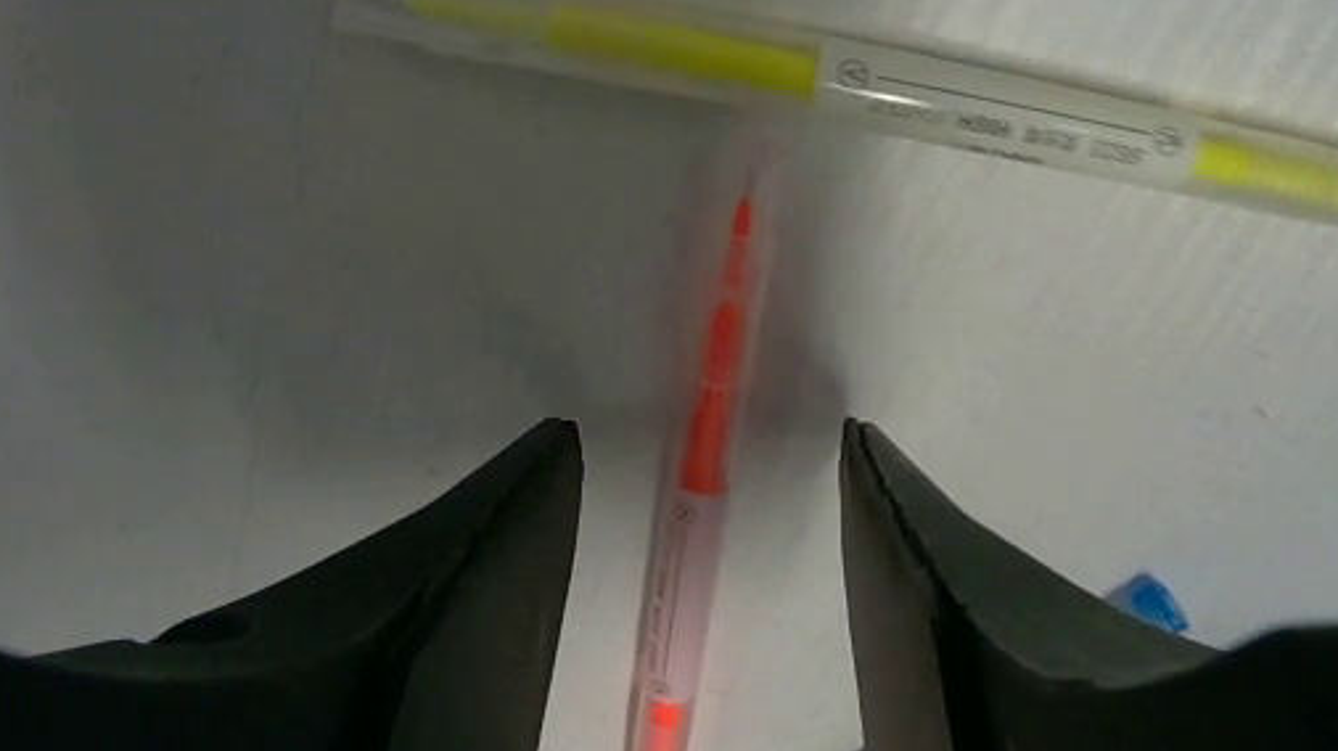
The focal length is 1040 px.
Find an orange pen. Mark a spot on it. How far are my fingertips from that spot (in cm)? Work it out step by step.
Where the fingertips would meet: pixel (707, 443), depth ≈ 14.9 cm
Orange pen: pixel (694, 490), depth ≈ 16.1 cm
Forward = object depth − fingertip depth = 16.1 − 14.9 = 1.2 cm
Right of the fingertips ≈ -0.3 cm
Down from the fingertips ≈ 0.9 cm
Distance = √(forward² + right² + down²) = √(1.2² + (-0.3)² + 0.9²) = 1.5 cm
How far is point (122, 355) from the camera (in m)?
0.141
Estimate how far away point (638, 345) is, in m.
0.147
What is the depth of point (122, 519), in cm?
15.8
